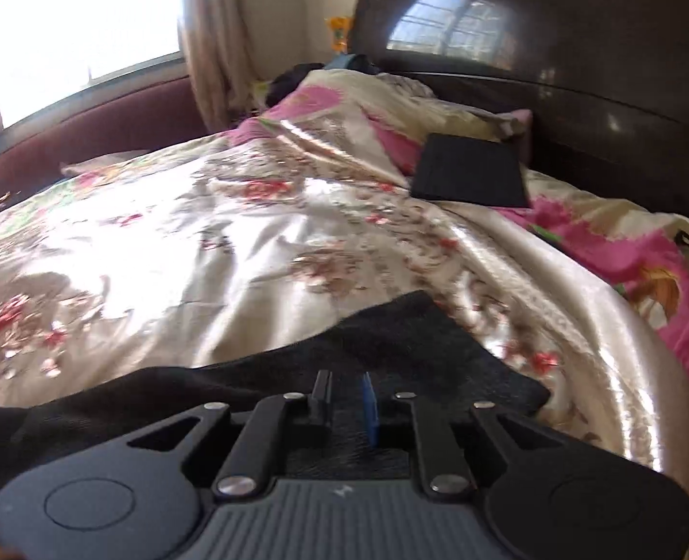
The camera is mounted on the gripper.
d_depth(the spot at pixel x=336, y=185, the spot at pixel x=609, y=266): 27.7 centimeters.
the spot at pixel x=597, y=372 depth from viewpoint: 19.1 centimeters.
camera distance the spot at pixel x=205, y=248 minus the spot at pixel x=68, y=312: 11.0 centimeters.
